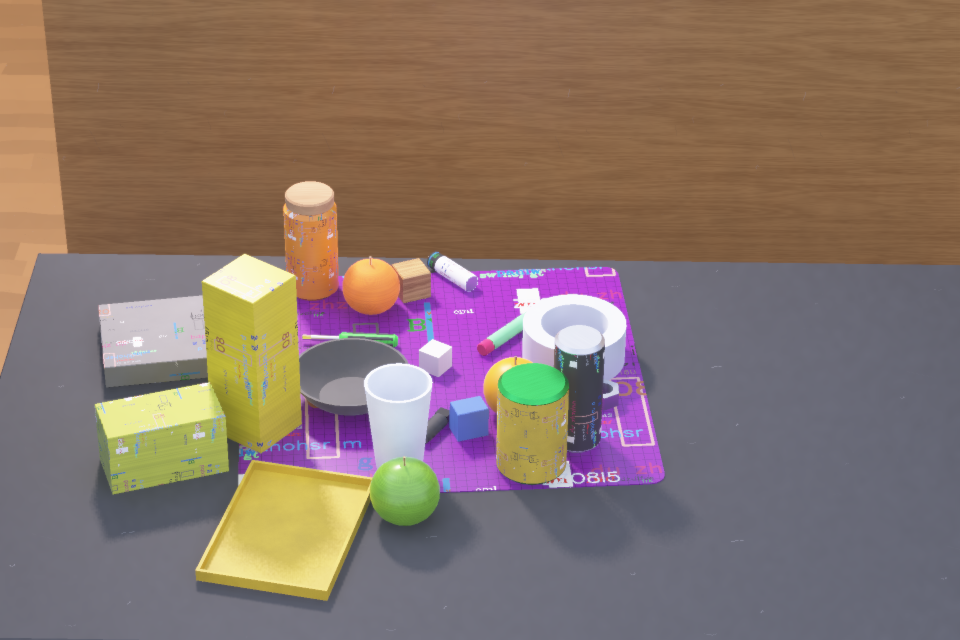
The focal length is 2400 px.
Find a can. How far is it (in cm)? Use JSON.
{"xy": [532, 423], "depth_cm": 246.6}
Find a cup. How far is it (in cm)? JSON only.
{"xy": [398, 410], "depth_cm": 246.1}
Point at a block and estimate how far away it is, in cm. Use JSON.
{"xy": [469, 418], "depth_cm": 256.5}
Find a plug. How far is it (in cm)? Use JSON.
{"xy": [437, 423], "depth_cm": 258.1}
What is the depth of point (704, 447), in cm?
257.5
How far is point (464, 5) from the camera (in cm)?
294.4
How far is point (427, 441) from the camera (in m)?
2.57
